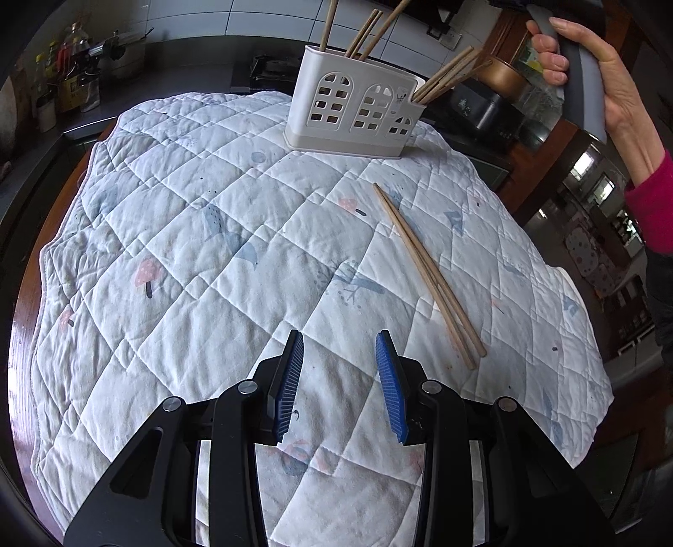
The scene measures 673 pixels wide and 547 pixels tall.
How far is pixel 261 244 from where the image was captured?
21.9cm

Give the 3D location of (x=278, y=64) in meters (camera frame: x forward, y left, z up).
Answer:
(0.573, 0.183, 0.618)

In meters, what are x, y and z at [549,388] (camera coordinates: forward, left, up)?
(0.218, -0.260, -0.144)

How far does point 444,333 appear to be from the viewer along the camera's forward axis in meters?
0.222

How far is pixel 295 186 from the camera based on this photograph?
0.280 meters

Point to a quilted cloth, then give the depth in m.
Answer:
(210, 261), 0.195 m

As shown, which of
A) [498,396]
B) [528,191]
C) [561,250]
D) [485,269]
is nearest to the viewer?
[498,396]

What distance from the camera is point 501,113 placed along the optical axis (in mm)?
723

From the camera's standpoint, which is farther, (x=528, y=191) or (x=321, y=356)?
(x=528, y=191)

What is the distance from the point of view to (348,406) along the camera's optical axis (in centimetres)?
16.1

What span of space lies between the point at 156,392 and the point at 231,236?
145 mm

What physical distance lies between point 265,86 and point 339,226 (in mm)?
561

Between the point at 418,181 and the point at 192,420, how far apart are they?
41.1 cm

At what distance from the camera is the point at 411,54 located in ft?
2.802

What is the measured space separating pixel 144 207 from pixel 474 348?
1.178 feet

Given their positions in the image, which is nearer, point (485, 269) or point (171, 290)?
point (171, 290)

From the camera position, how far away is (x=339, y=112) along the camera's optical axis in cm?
29.8

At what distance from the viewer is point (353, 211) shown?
0.933 ft
